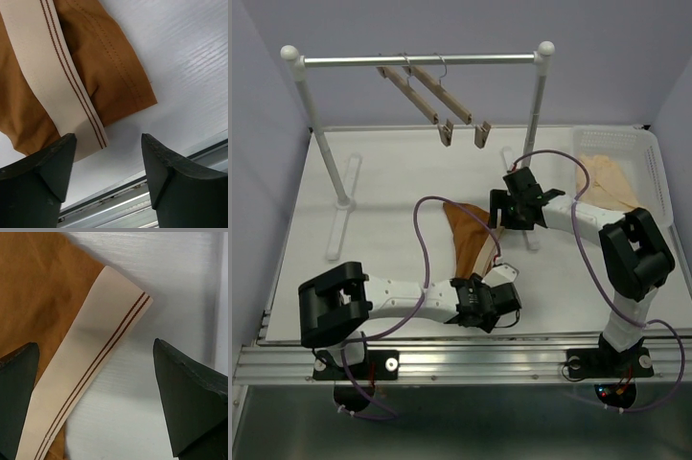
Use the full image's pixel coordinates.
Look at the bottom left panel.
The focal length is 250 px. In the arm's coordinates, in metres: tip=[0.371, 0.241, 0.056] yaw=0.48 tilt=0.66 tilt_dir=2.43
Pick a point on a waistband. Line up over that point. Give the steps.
Waistband: pixel (103, 325)
Spot straight below the gripper: (105, 334)
Error right in the image ≈ -0.001 m
Error up in the image ≈ 0.006 m
Image right, in the arm's axes = (cos(yaw), sin(yaw)) = (cos(0.48), sin(0.48)) = (0.887, 0.462)
Image up, in the arm's axes = (-sin(yaw), cos(yaw)) = (-0.462, 0.887)
Move = error right * image right + error up * image up = -0.001 * (0.887, 0.462) + 0.006 * (-0.462, 0.887) = (-0.004, 0.005) m
Target = tip + move = (0.371, 0.241) + (-0.004, 0.005) = (0.367, 0.246) m
Length of the move = sqrt((-0.004)^2 + 0.005^2) = 0.006 m
Lined up before moving (within 0.02 m)? 0.006 < 0.02, so yes
